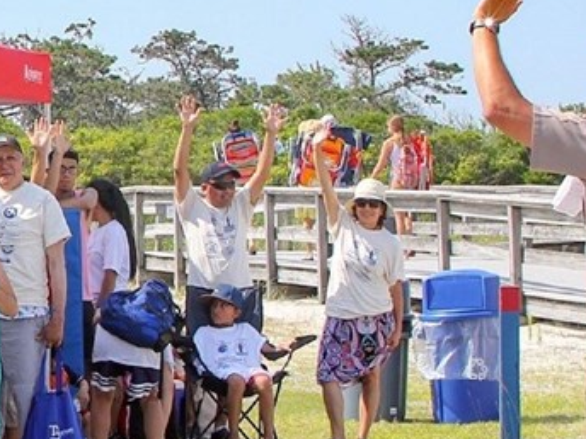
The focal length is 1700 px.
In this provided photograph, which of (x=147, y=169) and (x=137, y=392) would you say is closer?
(x=137, y=392)

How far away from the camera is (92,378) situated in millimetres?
9016

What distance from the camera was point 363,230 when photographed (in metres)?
10.1

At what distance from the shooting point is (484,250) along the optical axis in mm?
18085

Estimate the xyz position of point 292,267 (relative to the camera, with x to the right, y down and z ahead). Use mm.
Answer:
(-10, 562, 19718)

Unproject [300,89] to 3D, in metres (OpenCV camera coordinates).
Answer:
(0.22, -3.78, 49.51)

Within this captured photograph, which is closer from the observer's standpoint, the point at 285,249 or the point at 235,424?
the point at 235,424

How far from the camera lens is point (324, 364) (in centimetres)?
1011

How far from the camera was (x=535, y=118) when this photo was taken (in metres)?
4.35

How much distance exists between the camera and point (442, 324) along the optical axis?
11290 millimetres

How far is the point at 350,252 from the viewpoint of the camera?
9978 millimetres

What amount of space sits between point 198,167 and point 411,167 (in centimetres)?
1138

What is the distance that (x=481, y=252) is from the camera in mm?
18162

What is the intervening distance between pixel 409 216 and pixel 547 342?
14.2 ft

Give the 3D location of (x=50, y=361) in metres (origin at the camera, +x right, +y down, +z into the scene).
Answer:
(-1.22, 0.72, 8.54)

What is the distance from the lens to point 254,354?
9.84 metres

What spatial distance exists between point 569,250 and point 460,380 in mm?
8271

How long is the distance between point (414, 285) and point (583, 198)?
520 inches

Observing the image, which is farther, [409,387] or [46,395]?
[409,387]

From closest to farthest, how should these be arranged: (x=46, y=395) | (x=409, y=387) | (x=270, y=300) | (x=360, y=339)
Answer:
(x=46, y=395)
(x=360, y=339)
(x=409, y=387)
(x=270, y=300)

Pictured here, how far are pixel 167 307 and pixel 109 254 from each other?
23.8 inches

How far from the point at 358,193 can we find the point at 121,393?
73.0 inches

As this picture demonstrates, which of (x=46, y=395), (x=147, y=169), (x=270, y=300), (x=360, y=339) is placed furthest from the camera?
(x=147, y=169)
